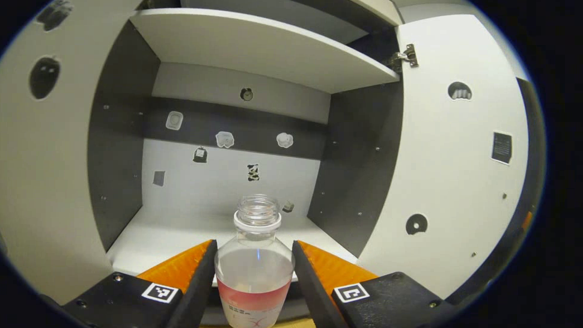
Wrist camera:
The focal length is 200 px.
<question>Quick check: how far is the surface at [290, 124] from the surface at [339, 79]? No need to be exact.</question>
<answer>7 inches</answer>
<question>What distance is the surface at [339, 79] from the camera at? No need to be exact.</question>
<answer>16 inches</answer>
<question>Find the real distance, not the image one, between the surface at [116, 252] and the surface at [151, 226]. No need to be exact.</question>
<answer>5 inches</answer>
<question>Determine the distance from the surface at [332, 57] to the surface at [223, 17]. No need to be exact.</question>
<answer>8 inches</answer>
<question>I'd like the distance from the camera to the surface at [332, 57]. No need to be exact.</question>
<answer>12 inches</answer>
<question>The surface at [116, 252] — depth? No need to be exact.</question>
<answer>7 inches</answer>
